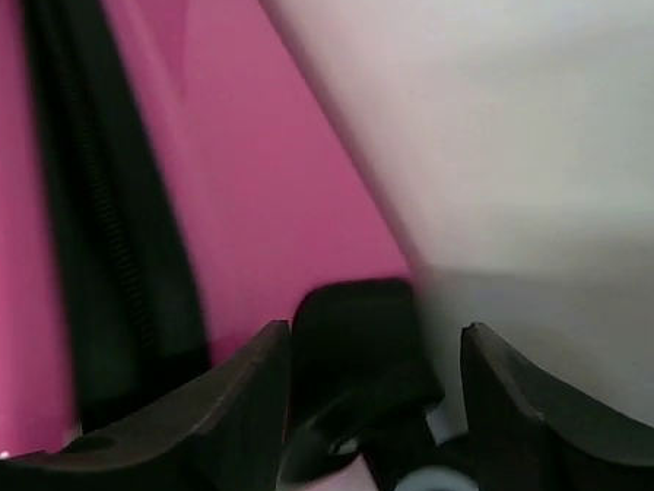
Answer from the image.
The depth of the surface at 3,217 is 0.139 metres.
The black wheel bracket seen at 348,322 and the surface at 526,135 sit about 0.079 metres from each other.
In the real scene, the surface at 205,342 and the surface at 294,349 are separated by 0.027 metres, point to point.
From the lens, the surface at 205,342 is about 0.154 metres away.
